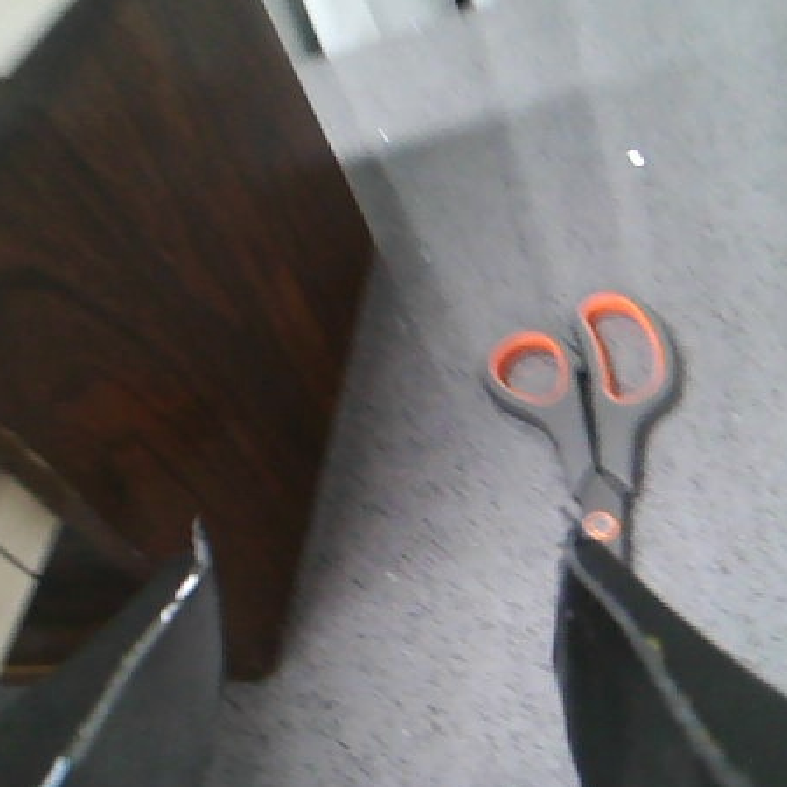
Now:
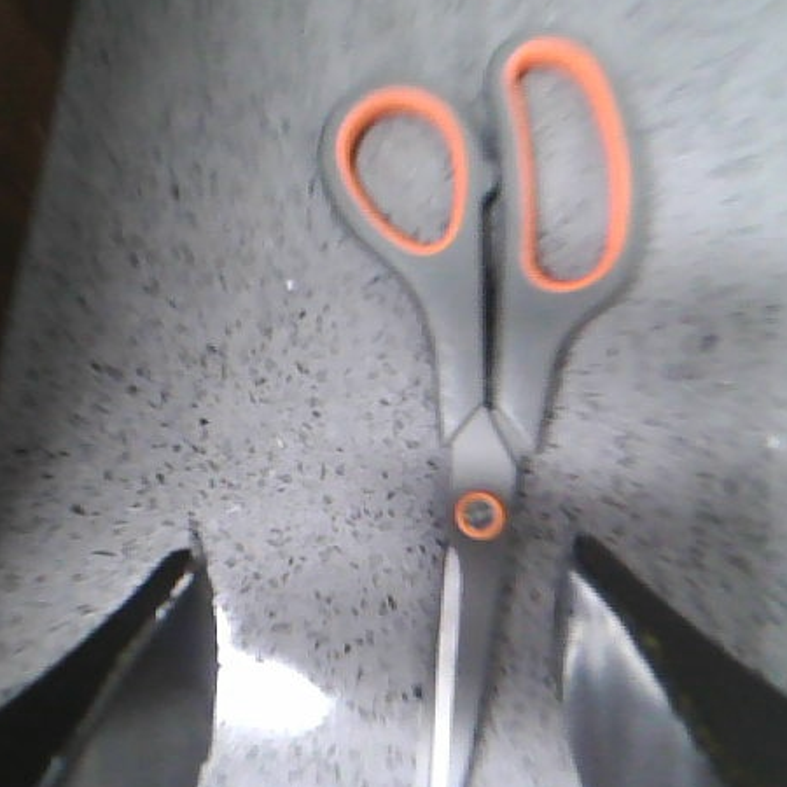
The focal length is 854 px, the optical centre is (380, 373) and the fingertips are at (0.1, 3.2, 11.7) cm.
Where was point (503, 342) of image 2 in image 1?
[602, 438]
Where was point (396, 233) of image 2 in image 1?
[529, 396]
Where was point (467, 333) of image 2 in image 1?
[577, 433]
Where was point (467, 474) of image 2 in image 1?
[589, 506]
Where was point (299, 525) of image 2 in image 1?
[490, 565]
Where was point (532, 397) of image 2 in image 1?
[626, 460]
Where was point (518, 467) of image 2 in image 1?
[624, 501]
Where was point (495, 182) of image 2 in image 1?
[584, 365]
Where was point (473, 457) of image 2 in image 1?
[591, 495]
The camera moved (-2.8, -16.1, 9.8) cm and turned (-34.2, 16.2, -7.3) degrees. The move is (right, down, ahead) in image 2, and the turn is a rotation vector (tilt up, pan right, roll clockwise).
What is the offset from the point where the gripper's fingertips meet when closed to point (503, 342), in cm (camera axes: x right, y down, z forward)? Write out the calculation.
Same point in image 1: (602, 438)
Lens distortion: small
Without the rotation = (602, 438) rotated by (34.2, -16.2, 7.3) degrees = (387, -95)
Shift in y = -95 - 342 = -437 px
Pixels from centre = -95 - 373 = -468 px
Depth = (focal length * move down - pixels from centre * move ahead) / shift = (854 * (-16.1) - (-468) * 9.8) / (-437) = (-13749.4 - (-4586.4)) / (-437) = -9163 / (-437) = 21.0 cm
Right of the camera = (x - centre x) * depth / focal length = (503 - 380) * 21.0 / 854 = 3.0 cm
Down from the camera = (y - centre y) * depth / focal length = (342 - 373) * 21.0 / 854 = -0.8 cm
Offset = (right, down, depth) - fingertips = (3.0, -0.8, 21.0) - (0.1, 3.2, 11.7) = (2.9, -4.0, 9.3) cm
Between the fingers? no
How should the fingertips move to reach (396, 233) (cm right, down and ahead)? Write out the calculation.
Same point in image 1: (529, 396)
Lens distortion: small
Without the rotation = (529, 396) rotated by (34.2, -16.2, 7.3) degrees = (316, -167)
Shift in y = -167 - 233 = -400 px
Pixels from centre = -167 - 373 = -540 px
Depth = (focal length * move down - pixels from centre * move ahead) / shift = (854 * (-16.1) - (-540) * 9.8) / (-400) = (-13749.4 - (-5292)) / (-400) = -8457.4 / (-400) = 21.1 cm
Right of the camera = (x - centre x) * depth / focal length = (396 - 380) * 21.1 / 854 = 0.4 cm
Down from the camera = (y - centre y) * depth / focal length = (233 - 373) * 21.1 / 854 = -3.5 cm
Offset = (right, down, depth) - fingertips = (0.4, -3.5, 21.1) - (0.1, 3.2, 11.7) = (0.3, -6.7, 9.4) cm
Between the fingers? no
